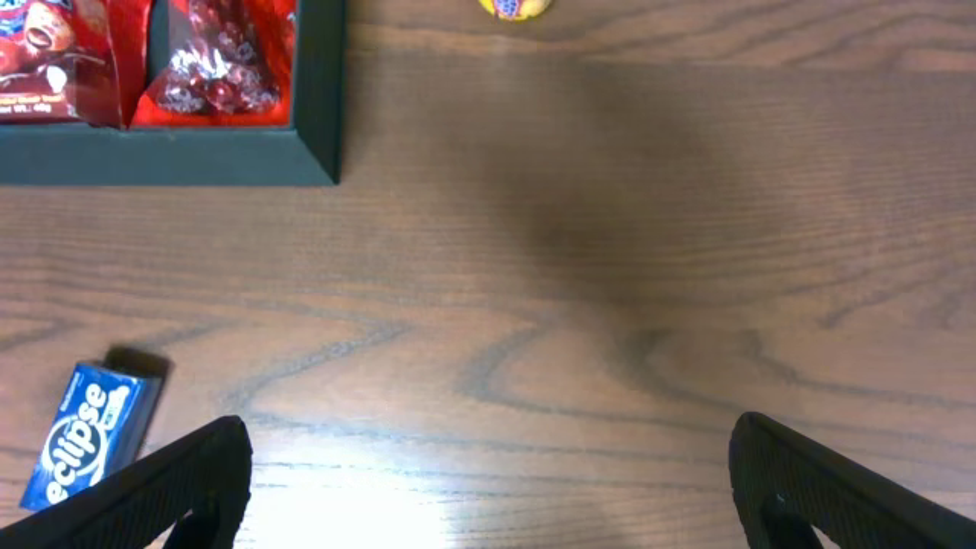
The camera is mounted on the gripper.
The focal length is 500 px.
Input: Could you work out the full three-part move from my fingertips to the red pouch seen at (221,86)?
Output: left: 14.8 cm, up: 5.2 cm, forward: 22.1 cm
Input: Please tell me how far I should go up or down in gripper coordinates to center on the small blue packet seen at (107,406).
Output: down: 10.2 cm
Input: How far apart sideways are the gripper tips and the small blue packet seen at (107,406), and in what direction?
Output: left: 20.1 cm
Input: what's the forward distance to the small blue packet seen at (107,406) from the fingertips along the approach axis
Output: about 13.4 cm
